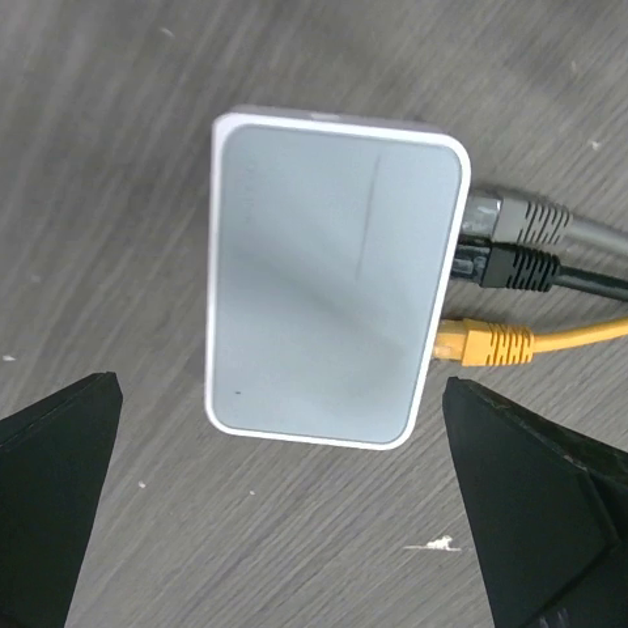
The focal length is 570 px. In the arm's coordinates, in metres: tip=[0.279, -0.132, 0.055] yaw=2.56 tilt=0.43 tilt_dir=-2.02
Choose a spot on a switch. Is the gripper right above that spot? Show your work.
Switch: at (331, 281)
Spot straight below the gripper: (285, 337)
Gap right in the image ≈ 0.014 m
Gap up in the image ≈ 0.019 m
Image right, in the arm's axes = (cos(yaw), sin(yaw)) = (cos(2.56), sin(2.56)) = (-0.836, 0.549)
Image up, in the arm's axes = (-sin(yaw), cos(yaw)) = (-0.549, -0.836)
Move = gap right × image right + gap up × image up = 0.014 × (-0.836, 0.549) + 0.019 × (-0.549, -0.836) = (-0.022, -0.008) m
Goal = tip + move = (0.279, -0.132) + (-0.022, -0.008) = (0.257, -0.140) m
Distance to move = √((-0.022)² + (-0.008)²) = 0.023 m
Lined up (within 0.02 m)? 0.023 ≥ 0.02, so no
